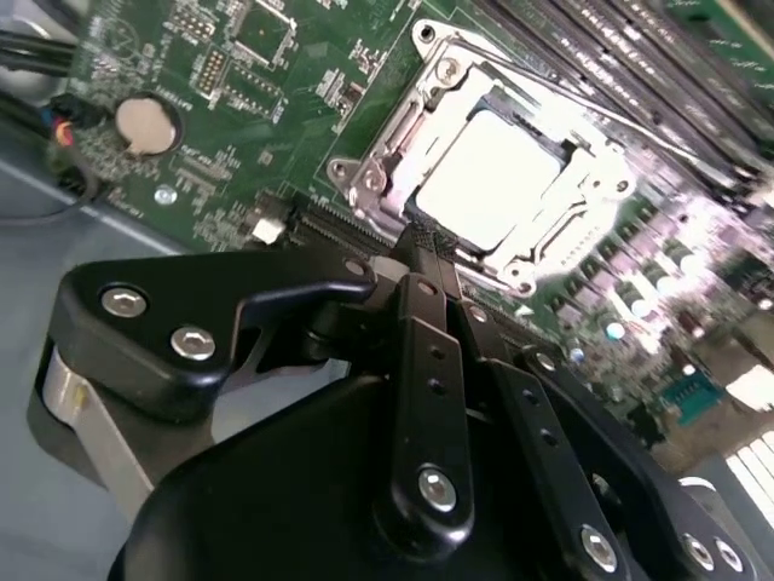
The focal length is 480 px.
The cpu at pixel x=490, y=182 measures 0.04 meters across.
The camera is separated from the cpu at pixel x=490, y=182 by 0.18 meters.
